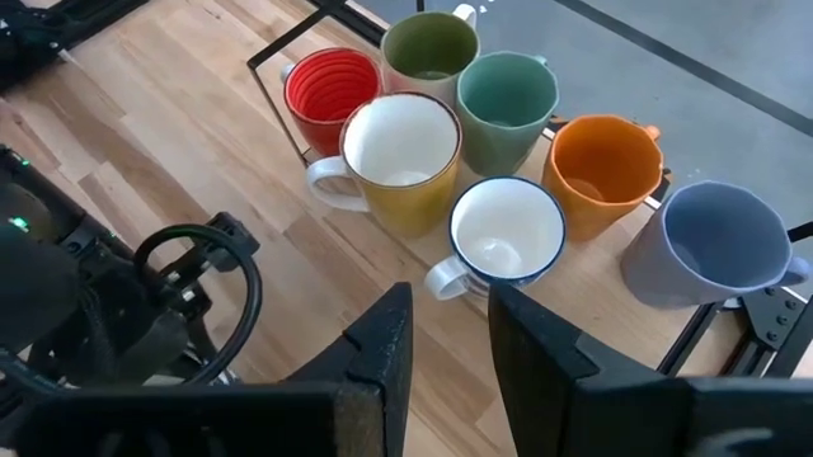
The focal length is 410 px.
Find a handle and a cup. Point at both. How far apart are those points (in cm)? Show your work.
Handle: at (447, 273), depth ≈ 29.9 cm
Cup: at (605, 158), depth ≈ 37.5 cm
Difference in the image plane ≈ 17.9 cm
Depth difference = 37.5 - 29.9 = 7.6 cm
Total distance = √(difference in the image plane² + depth difference²) = √(17.9² + 7.6²) = 19.4 cm
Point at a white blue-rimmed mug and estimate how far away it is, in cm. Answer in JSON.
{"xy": [506, 221], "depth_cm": 35.6}
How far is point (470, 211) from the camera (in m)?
0.331
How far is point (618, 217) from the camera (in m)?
0.335
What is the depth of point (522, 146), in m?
0.374
